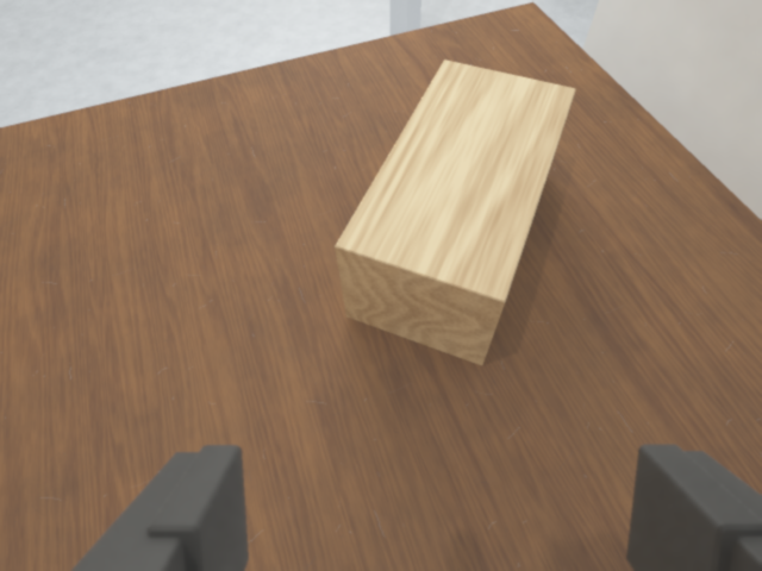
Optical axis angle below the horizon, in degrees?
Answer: 57
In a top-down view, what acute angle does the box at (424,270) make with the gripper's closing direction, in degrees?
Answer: 67
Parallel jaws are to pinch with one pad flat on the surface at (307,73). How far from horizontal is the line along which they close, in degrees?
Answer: 90
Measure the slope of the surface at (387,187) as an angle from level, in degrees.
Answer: 0
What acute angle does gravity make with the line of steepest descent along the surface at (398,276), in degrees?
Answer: 0
